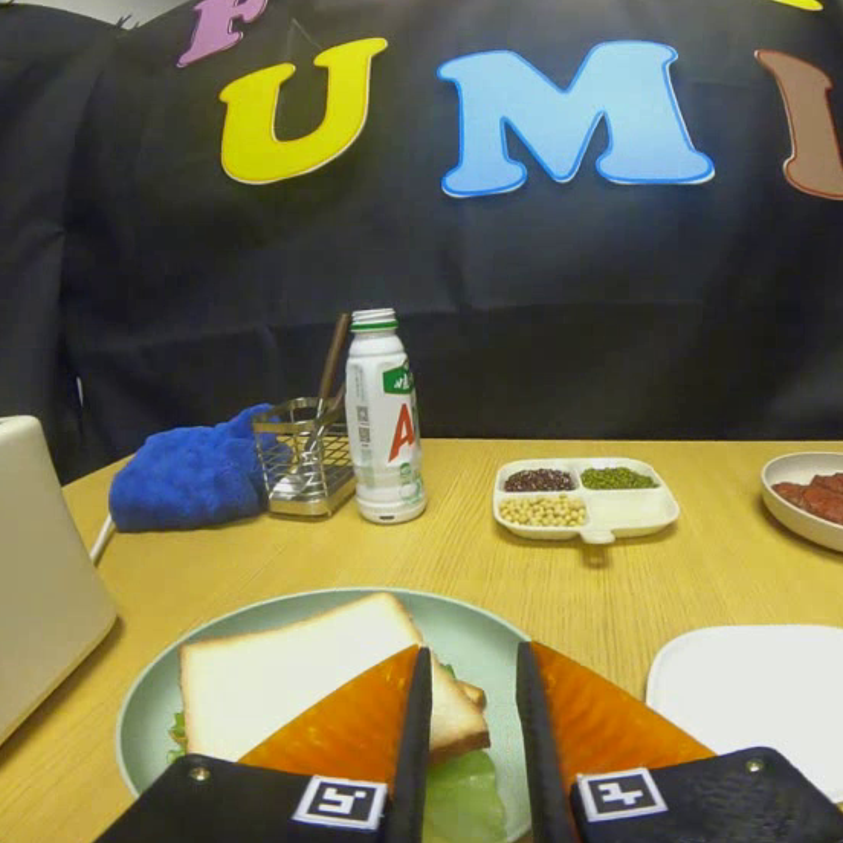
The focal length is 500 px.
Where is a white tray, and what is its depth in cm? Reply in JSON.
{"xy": [637, 512], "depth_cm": 43.2}
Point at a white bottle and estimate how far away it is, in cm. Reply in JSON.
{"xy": [379, 385], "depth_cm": 42.7}
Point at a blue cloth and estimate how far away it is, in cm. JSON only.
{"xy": [190, 477], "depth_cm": 44.7}
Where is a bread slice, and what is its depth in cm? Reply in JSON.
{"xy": [257, 657], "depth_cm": 18.0}
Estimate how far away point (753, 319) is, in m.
0.591
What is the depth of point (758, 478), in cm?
50.8
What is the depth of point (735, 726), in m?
0.185
